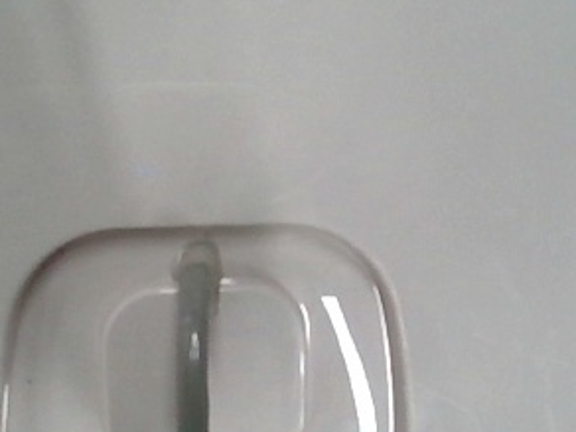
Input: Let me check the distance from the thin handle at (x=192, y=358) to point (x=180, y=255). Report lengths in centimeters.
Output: 2.9 centimetres
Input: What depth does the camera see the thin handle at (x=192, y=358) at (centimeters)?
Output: Roughly 16.5 centimetres from the viewpoint.
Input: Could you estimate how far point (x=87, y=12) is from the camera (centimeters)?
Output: The camera is 17.1 centimetres from point (x=87, y=12).
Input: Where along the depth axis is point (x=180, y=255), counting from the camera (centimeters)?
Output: Approximately 18.4 centimetres.
